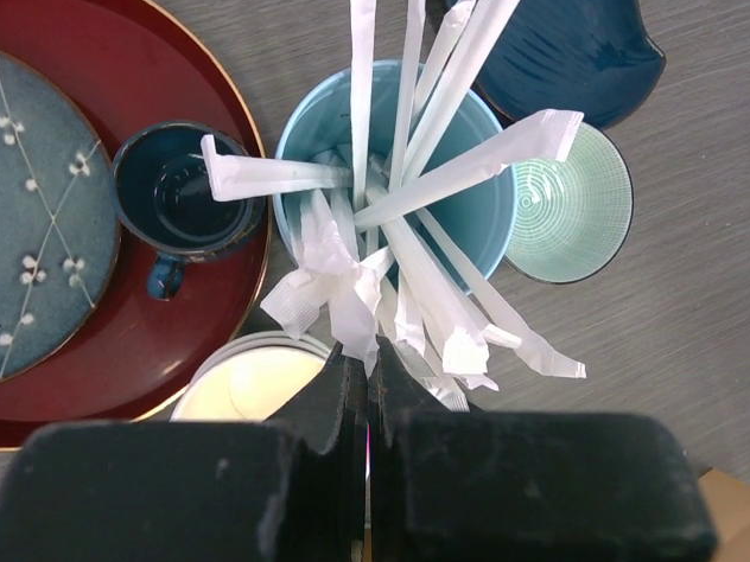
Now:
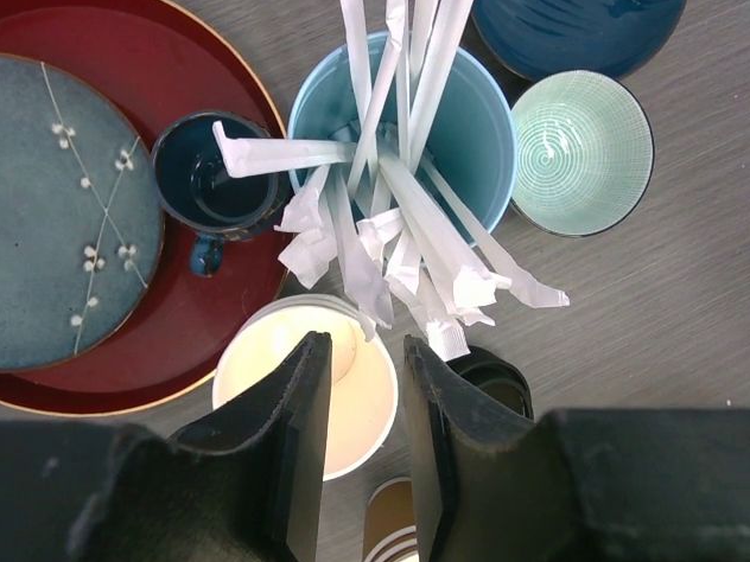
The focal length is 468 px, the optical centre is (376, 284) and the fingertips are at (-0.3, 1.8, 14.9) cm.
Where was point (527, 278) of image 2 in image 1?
[541, 342]
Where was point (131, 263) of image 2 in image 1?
[77, 279]
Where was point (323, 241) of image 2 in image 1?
[311, 283]
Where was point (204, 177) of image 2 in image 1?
[169, 190]
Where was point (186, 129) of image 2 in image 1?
[156, 138]
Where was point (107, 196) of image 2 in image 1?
[56, 202]
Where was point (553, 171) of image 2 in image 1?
[533, 214]
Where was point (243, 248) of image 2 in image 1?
[207, 271]
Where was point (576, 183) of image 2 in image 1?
[554, 228]
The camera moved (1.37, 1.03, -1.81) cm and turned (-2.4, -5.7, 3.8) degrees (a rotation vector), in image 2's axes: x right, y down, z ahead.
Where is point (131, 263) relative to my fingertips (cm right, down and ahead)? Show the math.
Match in image 1: (77, 279)
Lens distortion: small
Corrected for the turn = (77, 279) rotated by (2.4, 5.7, -3.8) degrees = (138, 277)
Disparity in y = 277 − 263 = 14 px
Pixels from centre = 277 − 284 = -7 px
Depth = (focal length × move down − pixels from centre × move ahead) / disparity = (468 × 1.03 − (-7) × (-1.81)) / 14 = (482.04 − 12.67) / 14 = 469.37 / 14 = 33.5 cm
Right of the camera ≈ -17.7 cm
Down from the camera ≈ -1.5 cm
From the fingertips = (right, down, depth) − fingertips = (-17.7, -1.5, 33.5) − (-0.3, 1.8, 14.9) = (-17.4, -3.3, 18.6) cm
Between the fingers? no
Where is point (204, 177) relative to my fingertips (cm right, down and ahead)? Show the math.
Match in image 1: (169, 190)
Lens distortion: small, but the shift is too small to rely on once the turn is undone
Depth ≈ 33.5 cm
Right of the camera ≈ -12.4 cm
Down from the camera ≈ -7.8 cm
From the fingertips = (right, down, depth) − fingertips = (-12.4, -7.8, 33.5) − (-0.3, 1.8, 14.9) = (-12.1, -9.6, 18.6) cm
Between the fingers? no
